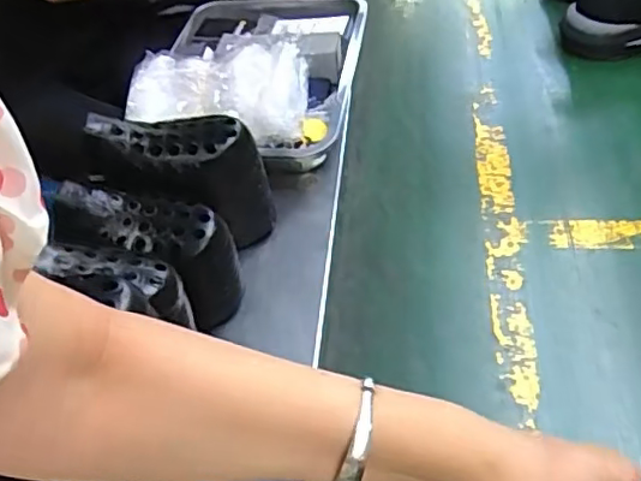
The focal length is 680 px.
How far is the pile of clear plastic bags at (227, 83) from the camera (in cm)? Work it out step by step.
Edge pixels: (136, 68), (307, 101)
Actual span ≈ 20.3 cm
Span in the image = √((307 - 136)² + (101 - 68)²) = 174 px
Distance from the camera = focal length · actual span / span in the image = 680 · 20.3 / 174 = 79.3 cm
